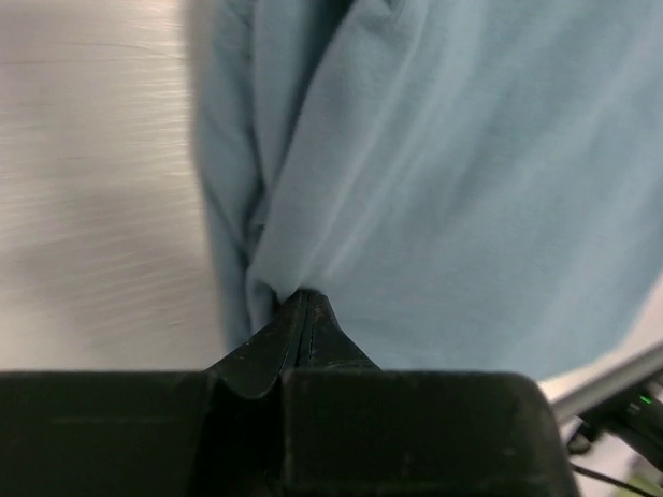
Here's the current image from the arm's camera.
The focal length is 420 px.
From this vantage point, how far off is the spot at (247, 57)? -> 11.0 centimeters
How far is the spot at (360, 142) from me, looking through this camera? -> 12.7 centimeters
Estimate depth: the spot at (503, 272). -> 20.1 centimeters
